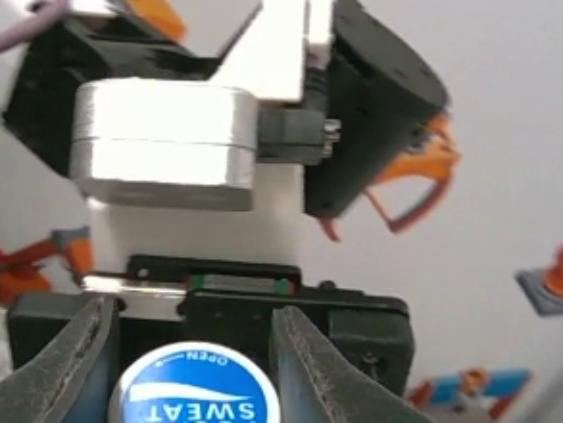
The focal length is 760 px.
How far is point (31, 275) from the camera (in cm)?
85.7
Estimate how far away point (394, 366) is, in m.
0.19
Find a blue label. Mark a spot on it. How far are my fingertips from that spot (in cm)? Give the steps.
Where the fingertips would meet: pixel (196, 321), depth ≈ 14.9 cm
Blue label: pixel (195, 414), depth ≈ 12.1 cm
Forward = object depth - fingertip depth = 12.1 - 14.9 = -2.8 cm
Right of the fingertips ≈ 0.0 cm
Down from the fingertips ≈ 1.1 cm
Straight-line distance = √(forward² + right² + down²) = √((-2.8)² + 0.0² + 1.1²) = 3.0 cm
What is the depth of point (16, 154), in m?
0.78
